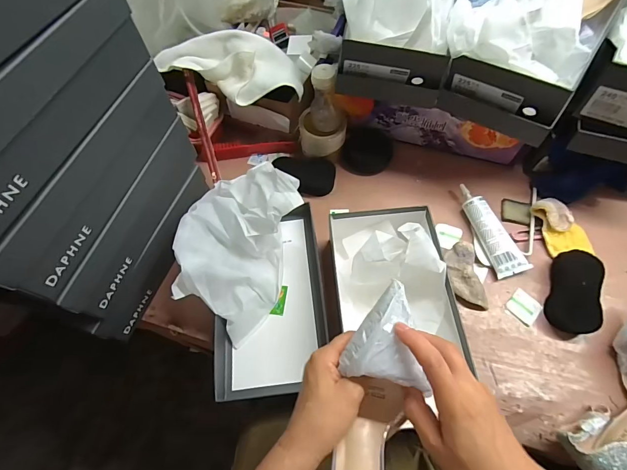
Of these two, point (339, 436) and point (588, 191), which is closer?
point (339, 436)

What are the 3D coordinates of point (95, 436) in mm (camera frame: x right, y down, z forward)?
(-696, 641, 1117)

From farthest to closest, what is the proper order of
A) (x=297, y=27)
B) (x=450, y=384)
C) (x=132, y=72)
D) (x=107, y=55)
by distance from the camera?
1. (x=297, y=27)
2. (x=132, y=72)
3. (x=107, y=55)
4. (x=450, y=384)

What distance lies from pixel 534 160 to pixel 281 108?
477mm

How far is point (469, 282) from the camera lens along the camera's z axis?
55.1 centimetres

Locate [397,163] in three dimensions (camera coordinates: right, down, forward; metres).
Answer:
(0.167, -0.144, 0.684)

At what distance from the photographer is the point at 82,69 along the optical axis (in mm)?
337

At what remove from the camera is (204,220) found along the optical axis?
52.8 cm

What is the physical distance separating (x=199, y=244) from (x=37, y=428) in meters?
1.12

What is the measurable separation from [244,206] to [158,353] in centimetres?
92.8

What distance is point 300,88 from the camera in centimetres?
60.4

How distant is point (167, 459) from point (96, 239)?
984 mm

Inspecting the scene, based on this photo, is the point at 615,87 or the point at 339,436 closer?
the point at 339,436

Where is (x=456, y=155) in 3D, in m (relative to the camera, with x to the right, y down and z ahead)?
(0.282, -0.159, 0.677)

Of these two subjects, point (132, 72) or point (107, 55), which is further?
point (132, 72)

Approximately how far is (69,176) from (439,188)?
58.1 centimetres

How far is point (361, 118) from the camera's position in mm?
674

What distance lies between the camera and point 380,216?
0.57 metres

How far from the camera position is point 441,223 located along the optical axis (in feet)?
2.04

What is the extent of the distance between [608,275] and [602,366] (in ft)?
0.52

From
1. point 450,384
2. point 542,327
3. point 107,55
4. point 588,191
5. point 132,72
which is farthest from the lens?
point 588,191

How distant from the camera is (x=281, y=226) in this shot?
62.6cm

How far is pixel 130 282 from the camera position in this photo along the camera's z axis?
0.51 m
